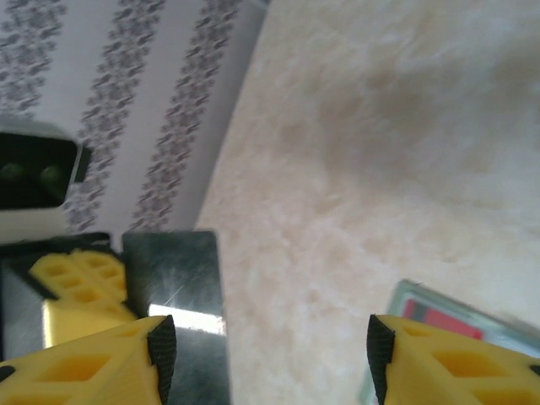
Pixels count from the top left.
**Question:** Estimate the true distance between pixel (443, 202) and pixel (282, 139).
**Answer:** ~26.0 centimeters

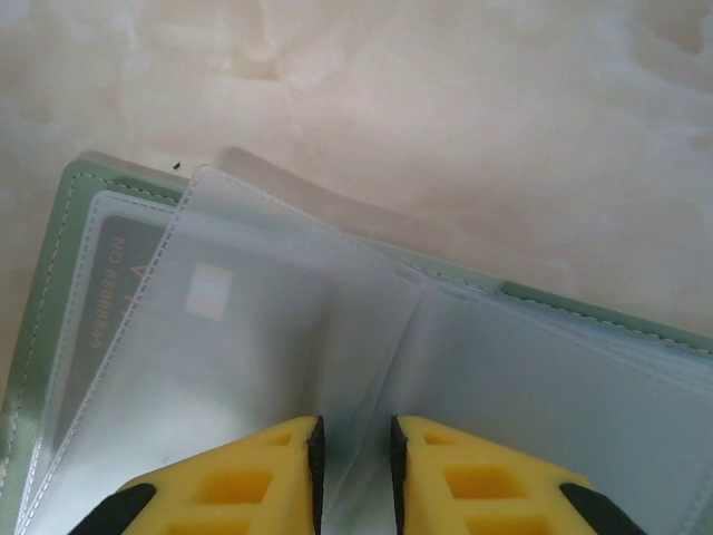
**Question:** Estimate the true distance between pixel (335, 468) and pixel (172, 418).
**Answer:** ~3.8 centimeters

